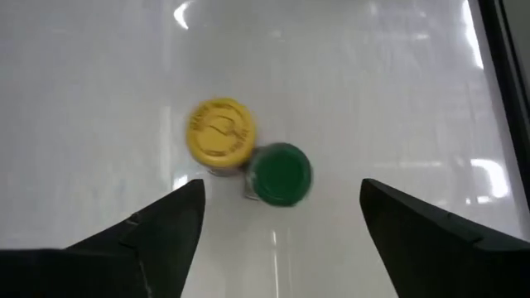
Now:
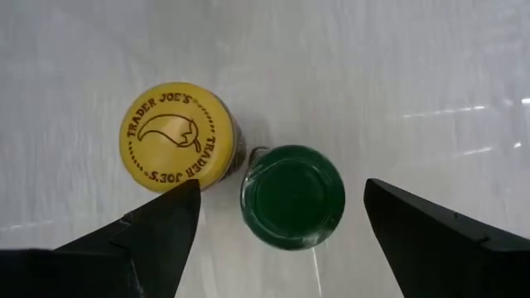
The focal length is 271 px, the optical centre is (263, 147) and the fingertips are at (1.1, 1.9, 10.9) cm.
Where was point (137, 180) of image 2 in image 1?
[193, 155]
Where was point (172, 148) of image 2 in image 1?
[220, 136]
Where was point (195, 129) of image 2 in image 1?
[234, 125]
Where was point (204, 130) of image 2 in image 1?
[240, 126]
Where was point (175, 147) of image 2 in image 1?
[221, 135]
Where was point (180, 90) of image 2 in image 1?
[226, 102]
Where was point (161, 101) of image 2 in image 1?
[215, 107]
